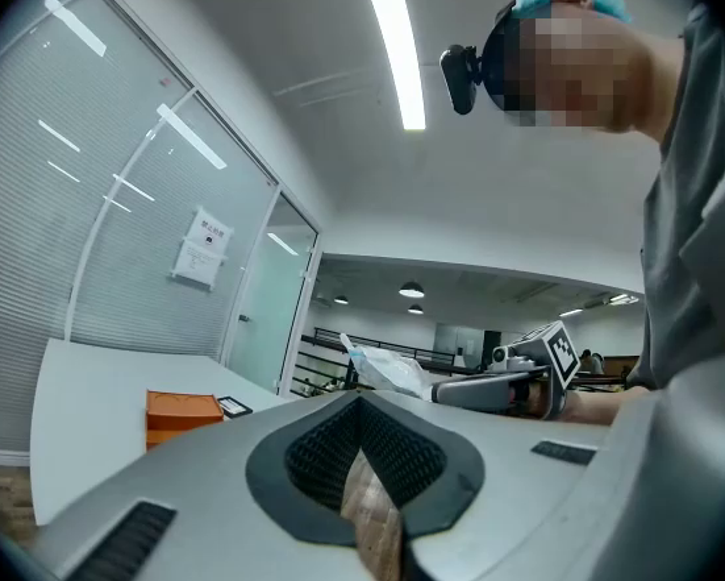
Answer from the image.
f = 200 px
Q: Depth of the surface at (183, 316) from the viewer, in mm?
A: 1053
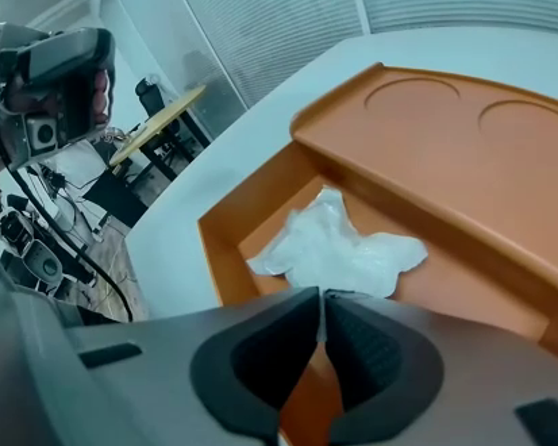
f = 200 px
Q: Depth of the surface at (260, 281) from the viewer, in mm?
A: 183
